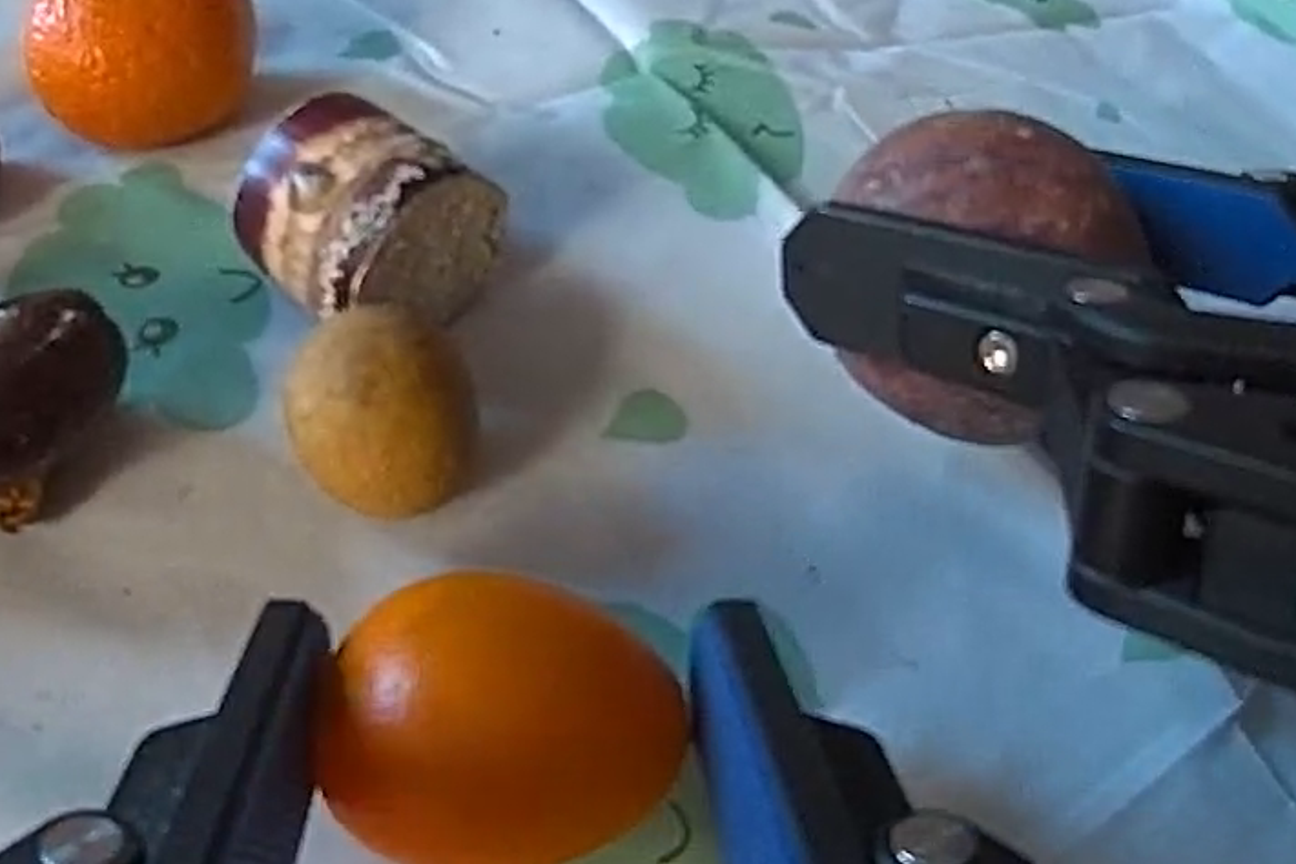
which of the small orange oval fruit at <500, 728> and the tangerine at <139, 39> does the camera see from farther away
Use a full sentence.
From the camera's viewpoint, the farther of the small orange oval fruit at <500, 728> and the tangerine at <139, 39> is the tangerine.
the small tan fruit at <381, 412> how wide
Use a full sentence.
The width of the small tan fruit at <381, 412> is 2.5 cm.
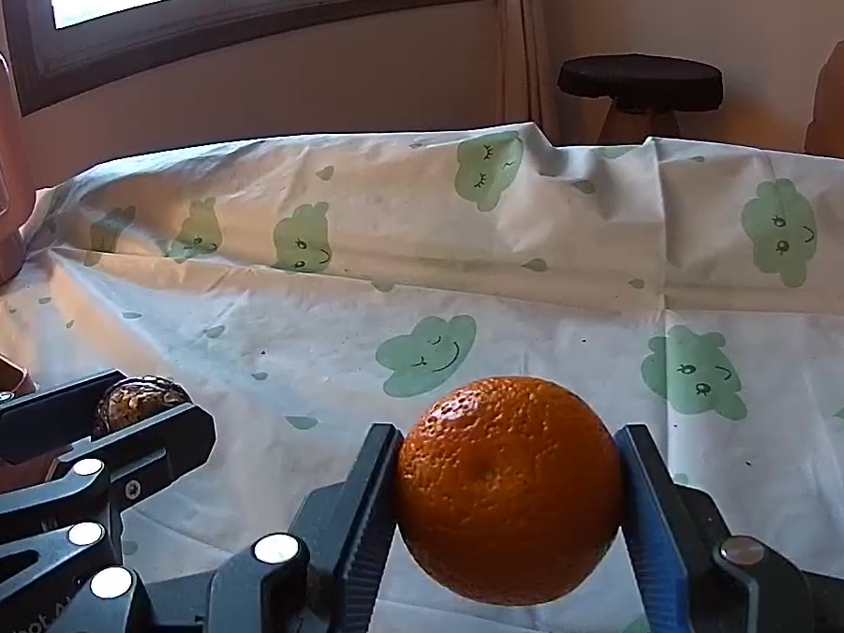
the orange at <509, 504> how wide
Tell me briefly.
The width of the orange at <509, 504> is 4.2 cm.
